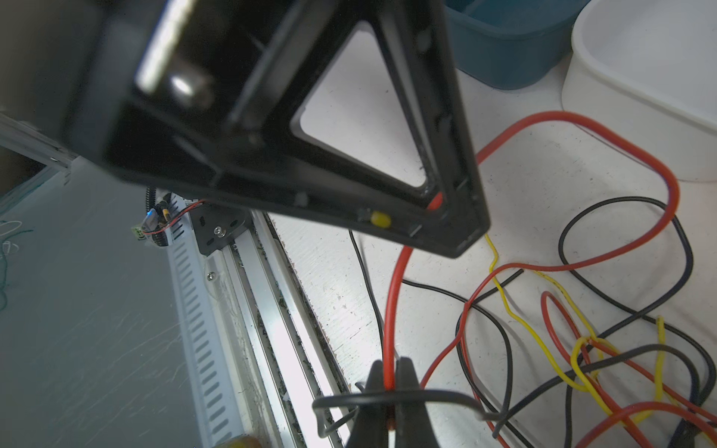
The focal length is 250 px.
- What's the camera depth reading for the surface at [565, 242], in centimetres?
- 20.6 cm
- How far from the surface at [211, 302] is the surface at [596, 210], in centimetres?
- 38.6 cm
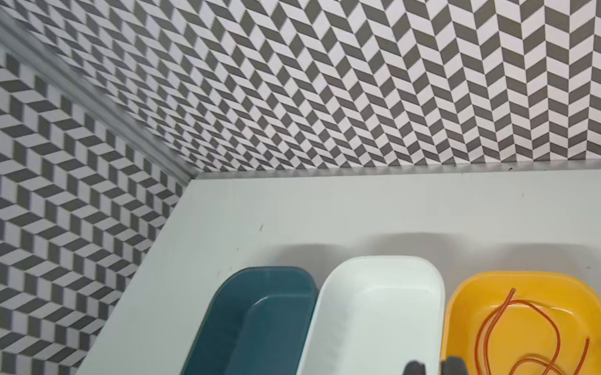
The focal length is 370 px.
- What's the camera depth reading for the surface at [544, 102], in centimetres?
- 40.2 cm
- How far from the surface at [150, 206] is the surface at [422, 56], in centimetres?
- 66.3 cm
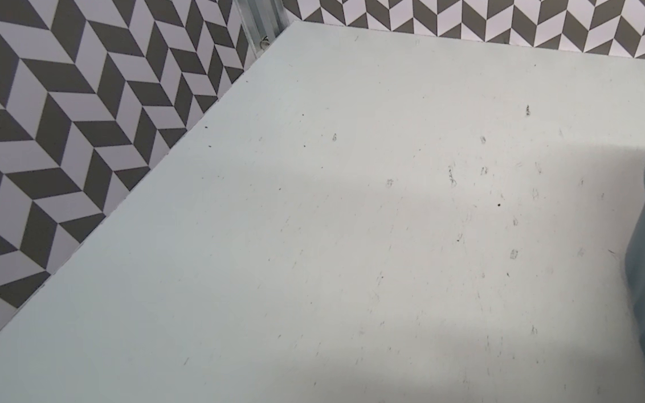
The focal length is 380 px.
- What's the camera depth reading for the surface at [291, 386], in centimetres?
- 19.3 cm
- How far from the surface at [394, 301] is the surface at [571, 150], in centimetres?
- 18.7 cm
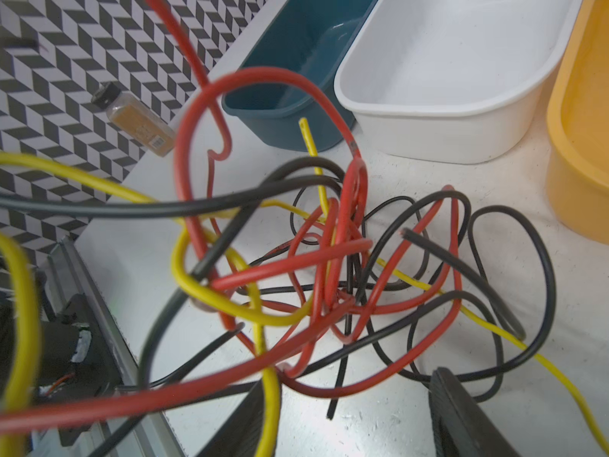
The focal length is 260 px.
- What's the camera depth reading for the surface at [136, 274], in centimetres?
- 42.3 cm
- How far from the surface at [136, 274] is the surface at [217, 436], in centimetres?
- 42.4 cm
